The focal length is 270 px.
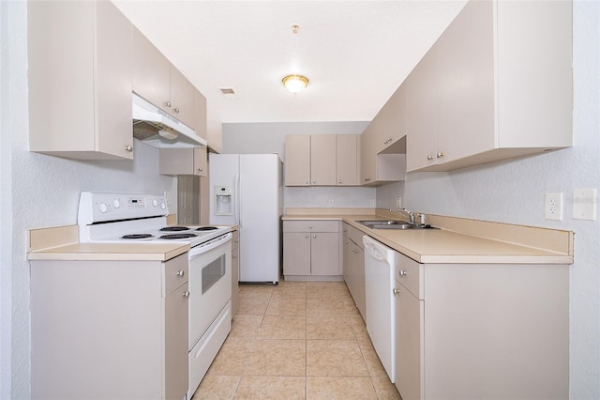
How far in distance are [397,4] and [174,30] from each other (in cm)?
163

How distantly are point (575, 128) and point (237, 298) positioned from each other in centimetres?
253

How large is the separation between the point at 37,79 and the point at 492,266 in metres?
2.15

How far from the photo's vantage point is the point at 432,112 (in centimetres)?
157

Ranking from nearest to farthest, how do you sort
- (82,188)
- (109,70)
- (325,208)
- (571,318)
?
(571,318)
(109,70)
(82,188)
(325,208)

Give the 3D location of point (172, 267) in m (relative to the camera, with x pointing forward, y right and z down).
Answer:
(1.25, -0.59, 0.31)

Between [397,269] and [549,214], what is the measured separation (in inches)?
27.2

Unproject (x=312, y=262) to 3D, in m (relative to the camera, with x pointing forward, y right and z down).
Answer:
(3.59, 0.17, 0.84)

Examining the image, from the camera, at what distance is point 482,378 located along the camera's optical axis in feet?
3.60

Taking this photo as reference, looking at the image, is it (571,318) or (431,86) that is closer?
(571,318)

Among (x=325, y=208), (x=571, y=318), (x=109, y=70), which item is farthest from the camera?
(x=325, y=208)

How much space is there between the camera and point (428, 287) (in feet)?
3.66

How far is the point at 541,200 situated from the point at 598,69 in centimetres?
53

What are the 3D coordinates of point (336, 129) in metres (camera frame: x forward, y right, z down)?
(4.25, 0.58, -1.13)

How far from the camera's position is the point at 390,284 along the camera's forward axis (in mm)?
1434

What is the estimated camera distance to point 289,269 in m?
3.62

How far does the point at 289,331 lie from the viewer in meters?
2.23

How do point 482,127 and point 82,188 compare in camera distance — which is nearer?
point 482,127

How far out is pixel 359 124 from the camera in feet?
13.9

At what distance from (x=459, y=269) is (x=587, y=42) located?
0.98 meters

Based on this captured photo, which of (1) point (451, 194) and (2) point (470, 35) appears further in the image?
(1) point (451, 194)

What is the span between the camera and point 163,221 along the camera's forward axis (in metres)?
2.22

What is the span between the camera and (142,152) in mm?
2084
